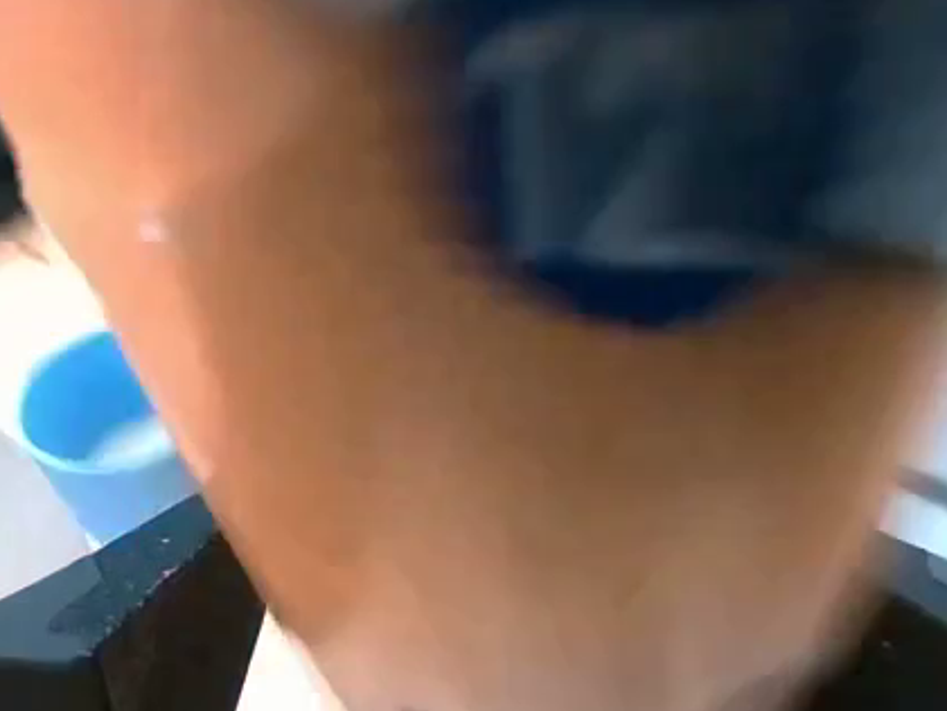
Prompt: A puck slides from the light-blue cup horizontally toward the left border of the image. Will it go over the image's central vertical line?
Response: no

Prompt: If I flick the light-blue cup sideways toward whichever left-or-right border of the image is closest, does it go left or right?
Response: left

